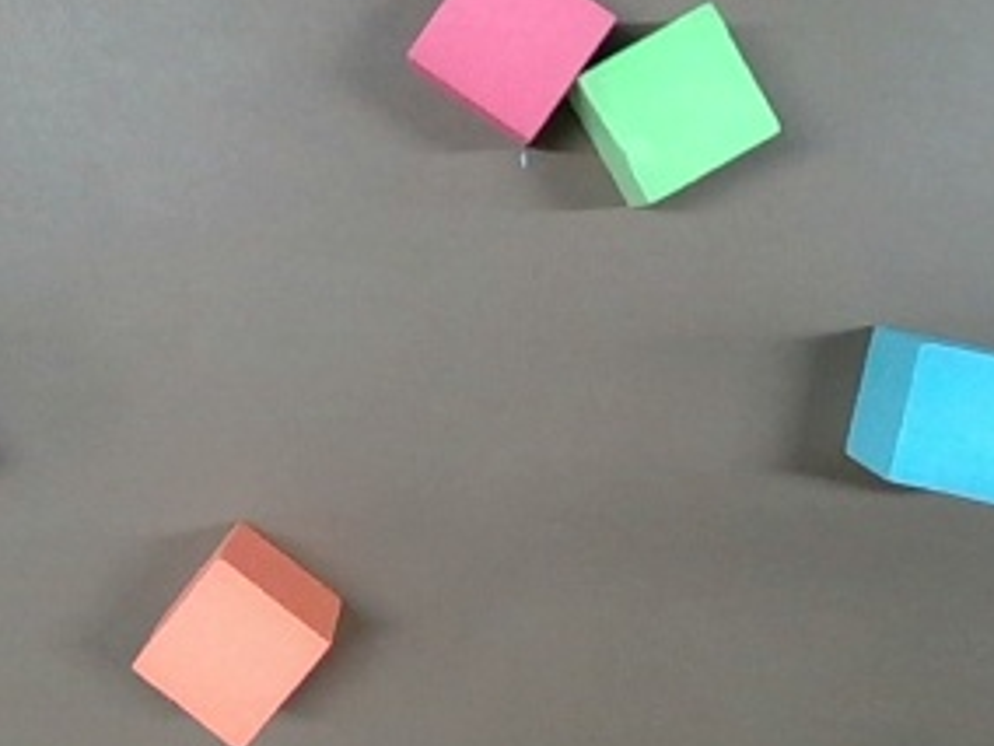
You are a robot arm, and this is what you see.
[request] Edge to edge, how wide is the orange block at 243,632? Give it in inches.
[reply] The orange block at 243,632: about 2.4 inches.
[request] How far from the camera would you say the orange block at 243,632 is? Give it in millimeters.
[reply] Looks like 565 millimeters.
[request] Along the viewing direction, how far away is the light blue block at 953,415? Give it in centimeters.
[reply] Roughly 55.0 centimeters.
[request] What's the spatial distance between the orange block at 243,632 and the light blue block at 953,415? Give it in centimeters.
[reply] It's about 30.5 centimeters.
